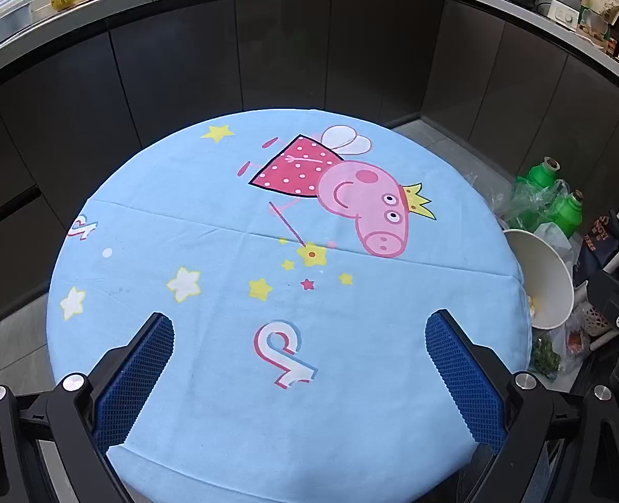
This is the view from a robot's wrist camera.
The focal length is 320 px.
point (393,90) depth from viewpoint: 127cm
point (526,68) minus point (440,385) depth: 66cm
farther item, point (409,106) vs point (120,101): point (409,106)
